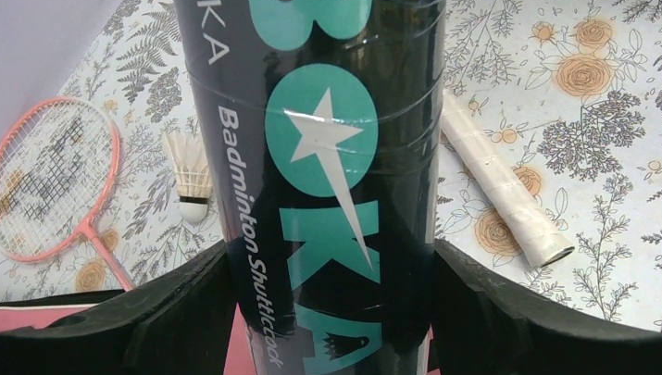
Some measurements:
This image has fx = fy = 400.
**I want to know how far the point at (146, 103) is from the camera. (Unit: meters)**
Somewhere near 0.487 m.

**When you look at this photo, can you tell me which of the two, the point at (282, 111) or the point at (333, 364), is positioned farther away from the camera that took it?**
The point at (333, 364) is the farther one.

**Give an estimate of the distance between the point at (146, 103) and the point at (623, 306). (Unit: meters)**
Just about 0.511 m.

